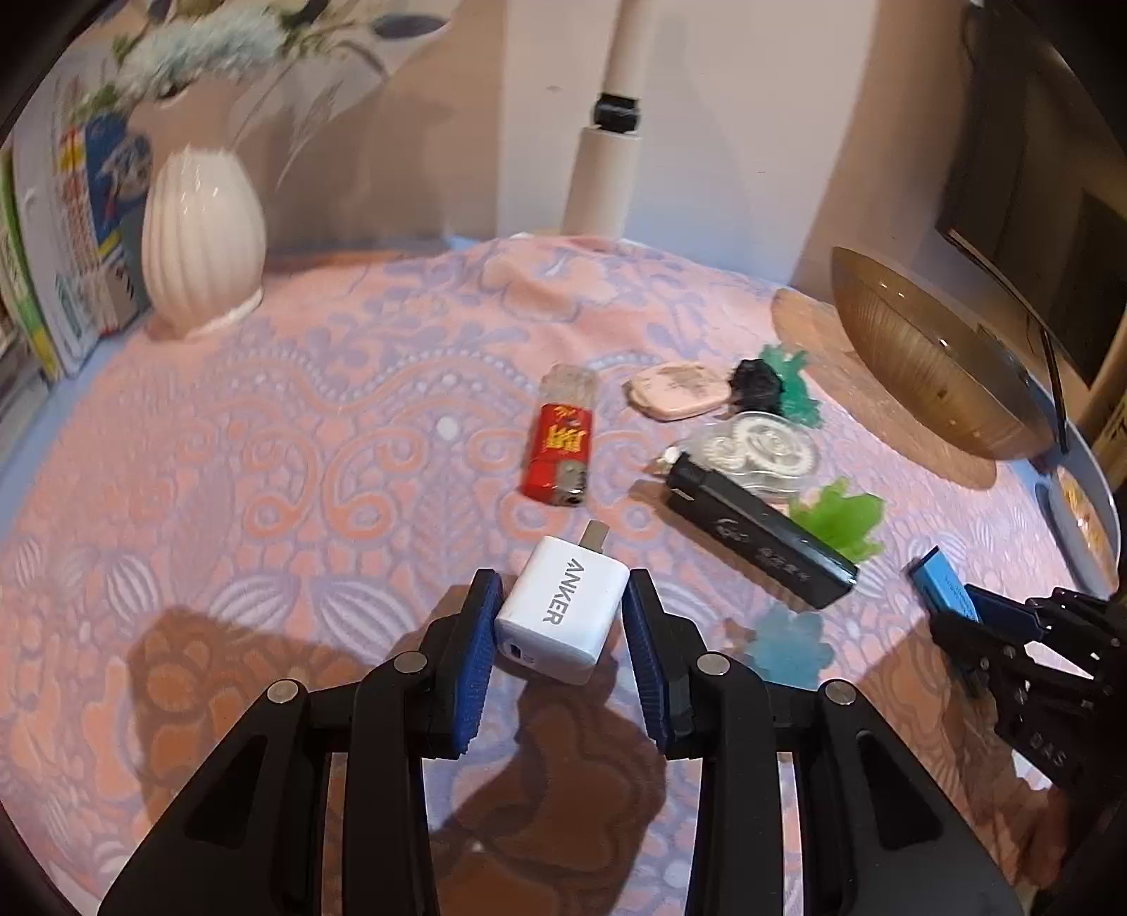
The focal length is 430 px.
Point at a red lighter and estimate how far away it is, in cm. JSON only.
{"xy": [557, 447], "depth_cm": 16.2}
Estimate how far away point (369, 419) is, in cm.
16.9
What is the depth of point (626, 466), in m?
0.173
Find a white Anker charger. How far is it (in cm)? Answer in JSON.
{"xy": [561, 617], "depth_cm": 9.9}
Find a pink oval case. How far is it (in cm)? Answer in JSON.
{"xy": [677, 390], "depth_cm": 19.9}
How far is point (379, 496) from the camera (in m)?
0.146
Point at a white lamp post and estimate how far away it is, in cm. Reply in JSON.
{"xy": [605, 141], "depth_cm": 23.7}
